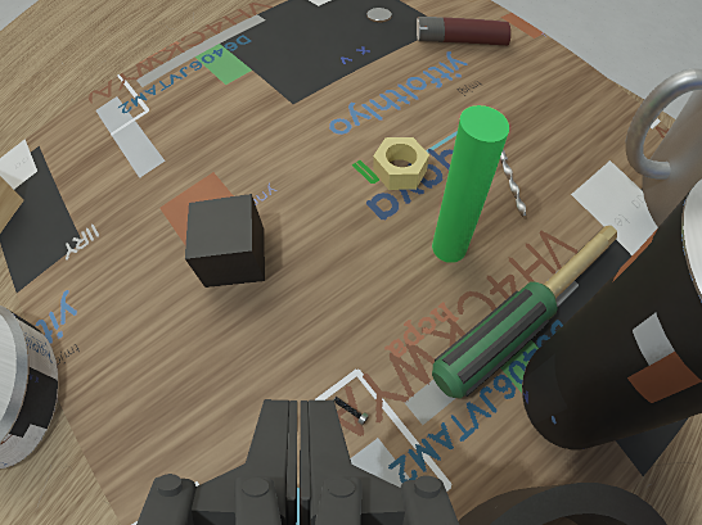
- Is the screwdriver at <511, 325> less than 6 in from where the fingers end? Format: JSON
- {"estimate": true}
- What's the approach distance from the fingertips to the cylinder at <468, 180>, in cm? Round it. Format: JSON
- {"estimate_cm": 8}
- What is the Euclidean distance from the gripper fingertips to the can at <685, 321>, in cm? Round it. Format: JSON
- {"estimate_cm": 9}
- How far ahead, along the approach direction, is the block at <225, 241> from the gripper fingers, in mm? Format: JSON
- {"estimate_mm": 110}
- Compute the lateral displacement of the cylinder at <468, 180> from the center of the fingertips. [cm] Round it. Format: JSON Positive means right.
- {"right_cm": 6}
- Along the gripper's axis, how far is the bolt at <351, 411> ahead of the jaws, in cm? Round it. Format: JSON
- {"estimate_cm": 8}
